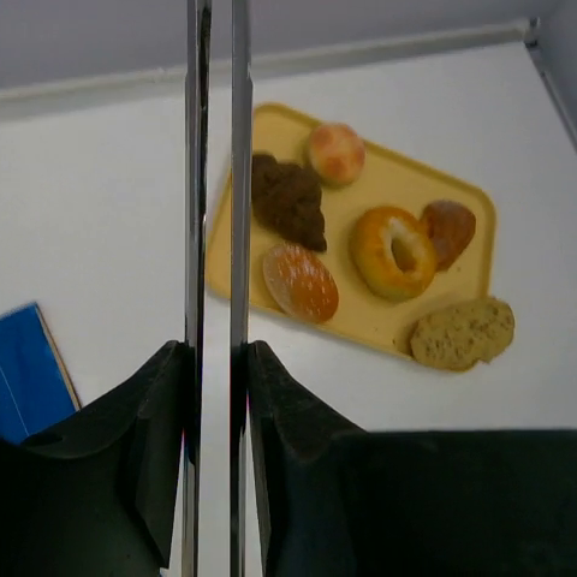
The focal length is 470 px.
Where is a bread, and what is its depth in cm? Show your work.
Position in the image: (460, 335)
Endpoints: (412, 353), (513, 319)
Size in pixels = √((513 - 412)² + (353 - 319)²) = 107 px
Real size ≈ 10.9 cm
Depth = focal length · real size / size in pixels = 470 · 10.9 / 107 = 47.9 cm
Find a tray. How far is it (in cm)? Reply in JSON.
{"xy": [393, 179], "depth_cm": 51.4}
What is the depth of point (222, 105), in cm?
48.4
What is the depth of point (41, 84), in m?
0.443
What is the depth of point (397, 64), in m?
0.555
